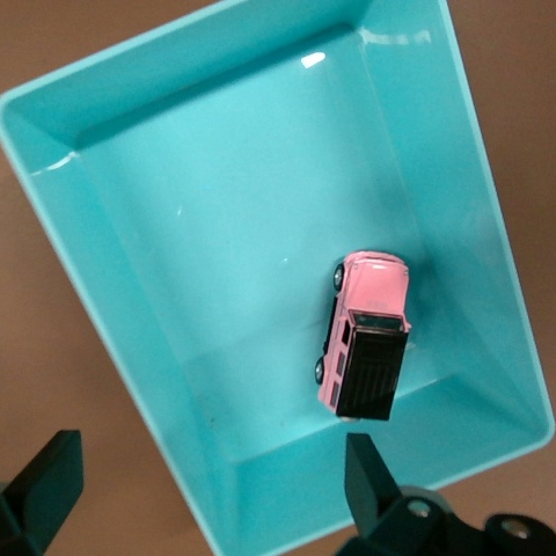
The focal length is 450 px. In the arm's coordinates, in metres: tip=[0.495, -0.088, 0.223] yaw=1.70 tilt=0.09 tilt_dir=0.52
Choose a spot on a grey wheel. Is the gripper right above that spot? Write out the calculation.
Grey wheel: pixel (319, 365)
Spot straight below the gripper: (222, 317)
Gap right in the image ≈ 0.070 m
Gap up in the image ≈ -0.036 m
Image right, in the arm's axes = (cos(yaw), sin(yaw)) = (cos(1.70), sin(1.70)) = (-0.129, 0.992)
Image up, in the arm's axes = (-sin(yaw), cos(yaw)) = (-0.992, -0.129)
Move = gap right × image right + gap up × image up = 0.070 × (-0.129, 0.992) + (-0.036) × (-0.992, -0.129) = (0.027, 0.074) m
Goal = tip + move = (0.495, -0.088) + (0.027, 0.074) = (0.522, -0.014) m
Distance to move = √(0.027² + 0.074²) = 0.079 m
Lined up (within 0.02 m)? 0.079 ≥ 0.02, so no
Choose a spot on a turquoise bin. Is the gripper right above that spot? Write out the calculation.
Turquoise bin: pixel (205, 162)
Spot straight below the gripper: (222, 317)
Gap right in the image ≈ -0.009 m
Gap up in the image ≈ 0.109 m
Image right, in the arm's axes = (cos(yaw), sin(yaw)) = (cos(1.70), sin(1.70)) = (-0.129, 0.992)
Image up, in the arm's axes = (-sin(yaw), cos(yaw)) = (-0.992, -0.129)
Move = gap right × image right + gap up × image up = -0.009 × (-0.129, 0.992) + 0.109 × (-0.992, -0.129) = (-0.107, -0.023) m
Goal = tip + move = (0.495, -0.088) + (-0.107, -0.023) = (0.388, -0.111) m
Distance to move = √((-0.107)² + (-0.023)²) = 0.109 m
Lined up (within 0.02 m)? 0.109 ≥ 0.02, so no
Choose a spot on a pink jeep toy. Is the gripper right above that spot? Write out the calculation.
Pink jeep toy: pixel (357, 370)
Spot straight below the gripper: (222, 317)
Gap right in the image ≈ 0.082 m
Gap up in the image ≈ -0.019 m
Image right, in the arm's axes = (cos(yaw), sin(yaw)) = (cos(1.70), sin(1.70)) = (-0.129, 0.992)
Image up, in the arm's axes = (-sin(yaw), cos(yaw)) = (-0.992, -0.129)
Move = gap right × image right + gap up × image up = 0.082 × (-0.129, 0.992) + (-0.019) × (-0.992, -0.129) = (0.008, 0.084) m
Goal = tip + move = (0.495, -0.088) + (0.008, 0.084) = (0.503, -0.004) m
Distance to move = √(0.008² + 0.084²) = 0.084 m
Lined up (within 0.02 m)? 0.084 ≥ 0.02, so no
